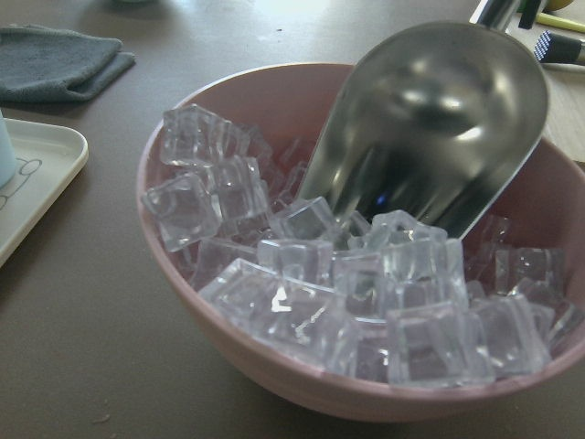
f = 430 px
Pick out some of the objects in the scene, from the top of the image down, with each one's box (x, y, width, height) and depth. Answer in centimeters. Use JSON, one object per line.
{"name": "metal ice scoop", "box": [300, 0, 248, 237], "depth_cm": 20.1}
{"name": "gray cloth", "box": [0, 26, 134, 76], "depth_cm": 40.5}
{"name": "black muddler", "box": [534, 30, 51, 35], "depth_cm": 43.6}
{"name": "pink bowl", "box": [137, 64, 448, 358], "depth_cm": 21.0}
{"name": "light blue cup", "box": [0, 111, 16, 76], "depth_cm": 29.5}
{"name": "white tray", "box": [0, 119, 89, 147], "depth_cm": 32.3}
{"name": "clear ice cube", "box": [495, 248, 69, 46], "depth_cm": 20.0}
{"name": "clear ice cube", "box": [332, 252, 65, 66], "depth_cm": 13.5}
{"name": "clear ice cube", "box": [199, 259, 82, 74], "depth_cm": 13.2}
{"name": "clear ice cube", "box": [472, 294, 79, 84], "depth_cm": 12.0}
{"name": "clear ice cube", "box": [387, 305, 108, 83], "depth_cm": 11.3}

